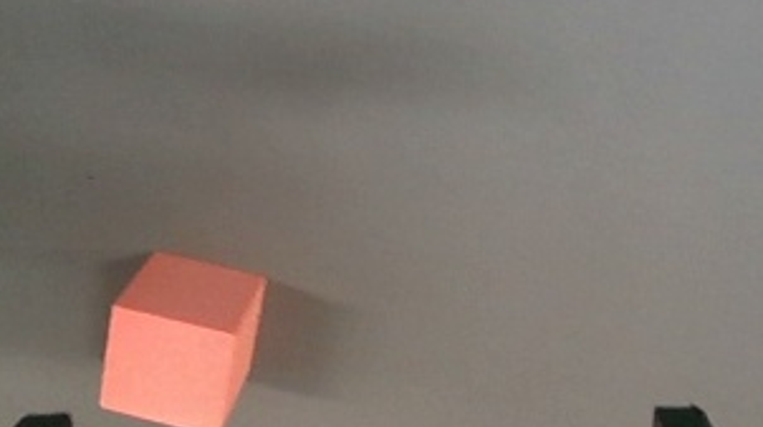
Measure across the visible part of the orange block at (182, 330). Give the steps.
Real size ≈ 8.3 cm
Opposite edges: (160, 422), (199, 260)
Size in pixels = sqrt((199 - 160)^2 + (422 - 260)^2) = 167 px
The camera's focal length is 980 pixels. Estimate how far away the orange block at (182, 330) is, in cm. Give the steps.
Distance = focal length * real size / size in pixels = 980 * 8.3 / 167 = 48.7 cm
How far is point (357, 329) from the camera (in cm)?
52.9
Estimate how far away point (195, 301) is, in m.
0.489
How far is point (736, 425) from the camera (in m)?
0.525
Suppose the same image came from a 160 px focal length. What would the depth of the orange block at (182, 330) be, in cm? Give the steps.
Distance = focal length * real size / size in pixels = 160 * 8.3 / 167 = 8.0 cm
